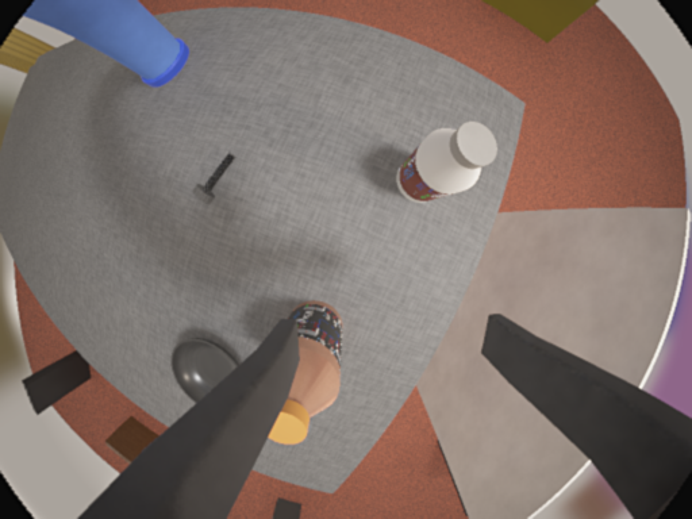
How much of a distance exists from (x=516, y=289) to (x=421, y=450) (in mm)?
1519

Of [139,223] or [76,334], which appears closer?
[139,223]

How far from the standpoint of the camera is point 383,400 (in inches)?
12.26

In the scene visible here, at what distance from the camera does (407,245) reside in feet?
0.931

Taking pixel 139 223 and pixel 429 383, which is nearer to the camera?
pixel 139 223

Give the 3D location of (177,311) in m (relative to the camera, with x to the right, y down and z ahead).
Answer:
(-0.239, 0.074, 0.298)

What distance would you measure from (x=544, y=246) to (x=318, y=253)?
641 millimetres

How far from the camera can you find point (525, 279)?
59.3 cm

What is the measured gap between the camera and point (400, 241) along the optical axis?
0.283 metres

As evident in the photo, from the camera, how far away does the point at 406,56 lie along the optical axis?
0.823 ft

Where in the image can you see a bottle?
(311, 369)

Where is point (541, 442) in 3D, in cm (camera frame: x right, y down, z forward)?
(39.5, 37.1, 30.2)

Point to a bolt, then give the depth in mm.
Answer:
(214,179), 258 mm

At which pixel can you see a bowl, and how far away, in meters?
[200, 365], 0.304 meters

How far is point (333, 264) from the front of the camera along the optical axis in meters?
0.287

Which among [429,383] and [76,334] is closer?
[76,334]

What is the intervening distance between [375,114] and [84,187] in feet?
1.720

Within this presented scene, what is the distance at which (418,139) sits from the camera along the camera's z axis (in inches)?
10.52

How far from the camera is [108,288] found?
296 mm

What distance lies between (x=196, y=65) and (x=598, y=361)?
84.5 cm
